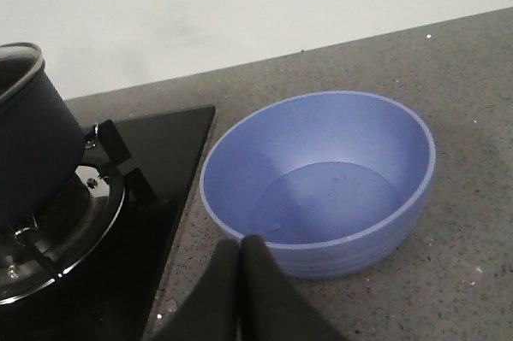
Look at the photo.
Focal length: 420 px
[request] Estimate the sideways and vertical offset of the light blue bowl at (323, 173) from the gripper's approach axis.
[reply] To center the light blue bowl at (323, 173) on the tool axis, the gripper moves 0.069 meters right and 0.063 meters down.
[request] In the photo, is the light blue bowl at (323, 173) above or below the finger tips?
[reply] In the photo, the light blue bowl at (323, 173) is above the finger tips.
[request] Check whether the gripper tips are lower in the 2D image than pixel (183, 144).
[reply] Yes.
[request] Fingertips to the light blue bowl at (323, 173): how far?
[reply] About 0.234 meters from the light blue bowl at (323, 173).
